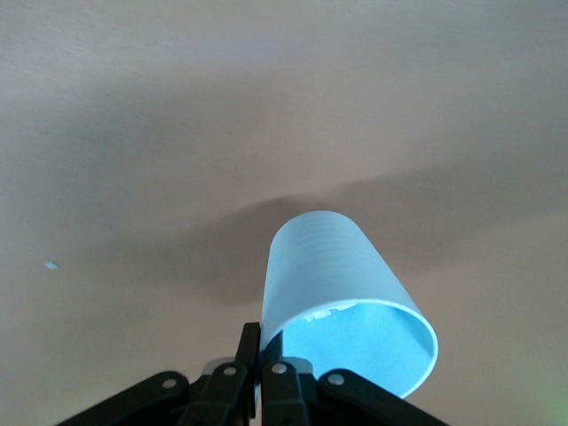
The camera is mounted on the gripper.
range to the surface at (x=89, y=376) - 32.7 centimeters
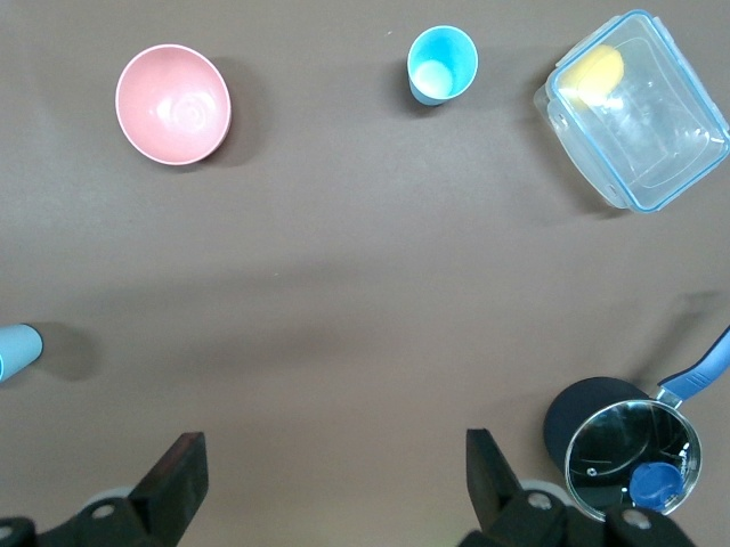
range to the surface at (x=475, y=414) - 63.5 centimeters
